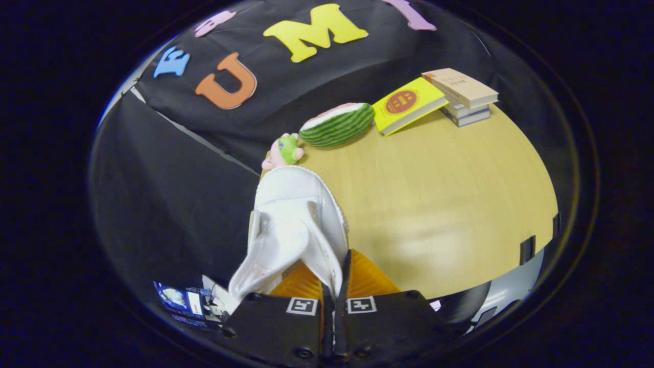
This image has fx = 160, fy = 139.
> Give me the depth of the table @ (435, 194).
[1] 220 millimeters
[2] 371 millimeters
2
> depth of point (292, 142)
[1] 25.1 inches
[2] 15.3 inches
1
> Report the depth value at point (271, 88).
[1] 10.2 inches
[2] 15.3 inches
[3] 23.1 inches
3
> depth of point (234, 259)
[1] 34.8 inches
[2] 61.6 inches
1
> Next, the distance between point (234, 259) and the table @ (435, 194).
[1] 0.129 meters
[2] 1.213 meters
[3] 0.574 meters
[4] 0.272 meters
2
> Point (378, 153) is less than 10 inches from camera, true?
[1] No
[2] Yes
1
